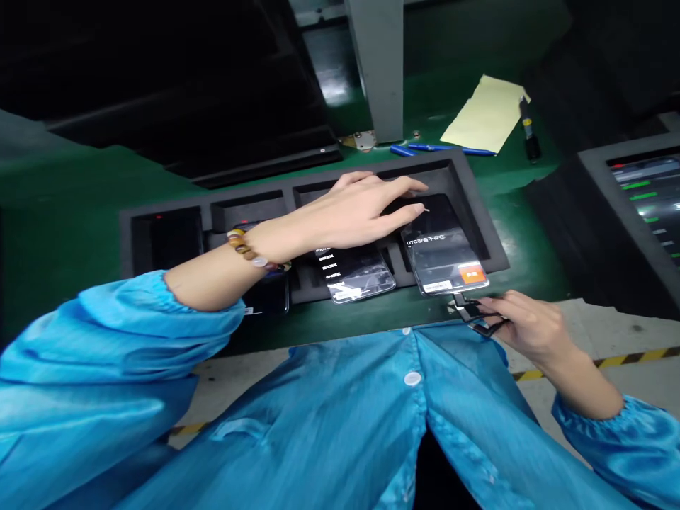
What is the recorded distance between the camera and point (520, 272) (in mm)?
247

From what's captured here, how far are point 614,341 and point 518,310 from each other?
4.347 feet

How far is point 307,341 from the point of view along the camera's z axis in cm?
31.3

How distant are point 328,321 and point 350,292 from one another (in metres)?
0.085

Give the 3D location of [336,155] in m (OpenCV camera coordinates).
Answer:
(-0.004, -0.192, 0.327)

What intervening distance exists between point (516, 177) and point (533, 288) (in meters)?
0.210

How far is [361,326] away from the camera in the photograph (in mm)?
292

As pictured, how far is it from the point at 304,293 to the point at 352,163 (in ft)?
0.844

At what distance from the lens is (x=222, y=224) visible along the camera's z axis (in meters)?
0.360

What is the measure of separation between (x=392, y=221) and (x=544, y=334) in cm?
20.0

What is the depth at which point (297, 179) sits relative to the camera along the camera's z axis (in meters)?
0.327

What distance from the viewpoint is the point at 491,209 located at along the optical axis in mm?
277

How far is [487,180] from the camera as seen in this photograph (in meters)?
0.283

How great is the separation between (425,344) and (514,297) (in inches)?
6.60

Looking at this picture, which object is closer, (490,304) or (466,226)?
(490,304)

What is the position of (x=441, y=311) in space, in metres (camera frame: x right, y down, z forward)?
(0.129, 0.097, 0.263)

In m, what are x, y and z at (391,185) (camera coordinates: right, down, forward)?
(0.051, -0.093, 0.215)

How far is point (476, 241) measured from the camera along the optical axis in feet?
0.772

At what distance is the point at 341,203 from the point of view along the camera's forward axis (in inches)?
8.19
